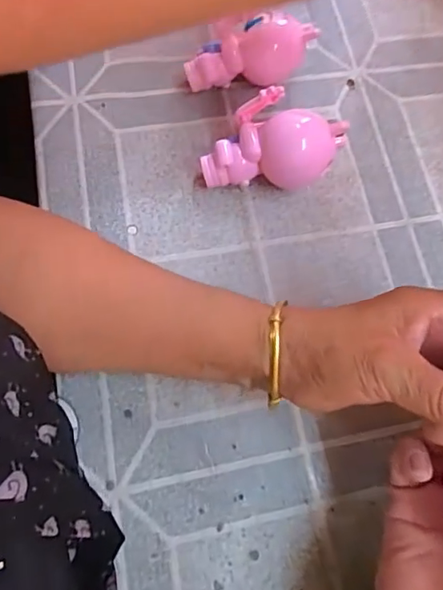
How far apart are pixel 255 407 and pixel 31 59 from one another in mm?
252

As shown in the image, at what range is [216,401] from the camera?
13.40 inches

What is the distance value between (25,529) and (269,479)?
0.162 m

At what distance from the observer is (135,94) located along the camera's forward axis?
1.237ft

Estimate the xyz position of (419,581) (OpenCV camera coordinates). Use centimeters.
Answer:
(9.1, 12.9, 26.0)

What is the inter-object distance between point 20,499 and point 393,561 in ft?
0.586

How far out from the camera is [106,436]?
329 mm

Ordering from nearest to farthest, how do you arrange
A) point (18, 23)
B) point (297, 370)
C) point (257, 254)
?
point (18, 23), point (297, 370), point (257, 254)

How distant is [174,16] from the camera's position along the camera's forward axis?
13.7 cm

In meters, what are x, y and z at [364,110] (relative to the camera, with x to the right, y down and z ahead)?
(0.116, -0.150, 0.393)

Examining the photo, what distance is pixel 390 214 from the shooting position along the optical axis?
0.375 meters

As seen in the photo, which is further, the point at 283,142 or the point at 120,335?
the point at 283,142

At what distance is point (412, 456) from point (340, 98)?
26.9 cm

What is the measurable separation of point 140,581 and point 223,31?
35.6cm

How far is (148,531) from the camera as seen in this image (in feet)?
1.048

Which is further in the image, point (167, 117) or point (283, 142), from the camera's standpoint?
point (167, 117)

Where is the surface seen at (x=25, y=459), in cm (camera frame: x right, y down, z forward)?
(-7.8, 6.3, 21.6)

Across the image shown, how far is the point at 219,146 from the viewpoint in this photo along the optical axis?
0.339 m

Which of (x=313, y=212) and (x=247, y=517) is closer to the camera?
(x=247, y=517)

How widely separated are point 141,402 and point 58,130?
204 millimetres

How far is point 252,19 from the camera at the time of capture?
340mm

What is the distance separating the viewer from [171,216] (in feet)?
1.183

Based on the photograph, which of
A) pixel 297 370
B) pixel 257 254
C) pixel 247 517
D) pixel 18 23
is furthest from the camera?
pixel 257 254
